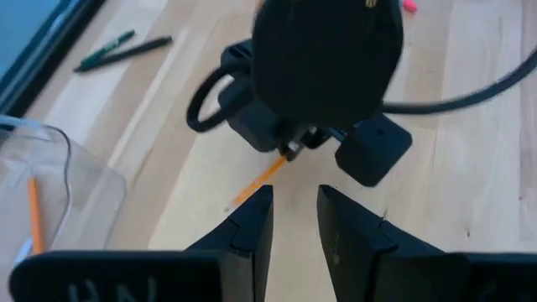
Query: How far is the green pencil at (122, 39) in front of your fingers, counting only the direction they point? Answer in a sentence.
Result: The green pencil at (122, 39) lies ahead of the gripper tips, along the gripper axis, by 0.34m.
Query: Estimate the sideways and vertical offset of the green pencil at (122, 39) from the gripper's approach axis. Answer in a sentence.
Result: To center the green pencil at (122, 39) on the tool axis, the gripper moves 0.23m to the left and 0.08m up.
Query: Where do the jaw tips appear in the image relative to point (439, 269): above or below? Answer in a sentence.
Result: In the image, the jaw tips are above point (439, 269).
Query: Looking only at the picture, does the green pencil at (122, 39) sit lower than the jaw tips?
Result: No.
